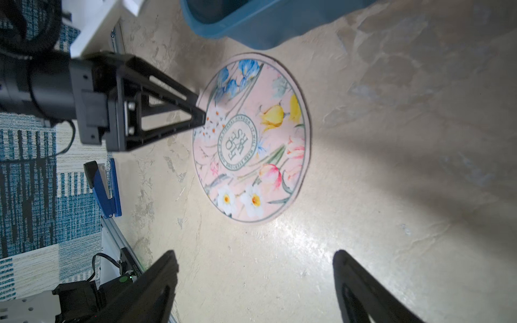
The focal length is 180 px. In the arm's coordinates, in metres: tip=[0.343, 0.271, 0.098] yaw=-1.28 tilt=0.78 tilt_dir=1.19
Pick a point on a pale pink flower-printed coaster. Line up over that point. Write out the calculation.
Pale pink flower-printed coaster: at (252, 145)
Spot straight below the gripper: (314, 220)
Error right in the image ≈ -0.070 m
Error up in the image ≈ 0.066 m
Image right, in the arm's axes = (cos(yaw), sin(yaw)) = (cos(-1.28), sin(-1.28)) = (0.287, -0.958)
Image up, in the arm's axes = (-sin(yaw), cos(yaw)) = (0.958, 0.287)
Move = error right × image right + error up × image up = -0.070 × (0.287, -0.958) + 0.066 × (0.958, 0.287) = (0.043, 0.086) m
Target = tip + move = (0.343, 0.271) + (0.043, 0.086) = (0.386, 0.357) m
Length of the move = √(0.043² + 0.086²) = 0.096 m
Lined up before moving (within 0.02 m)? 0.096 ≥ 0.02, so no
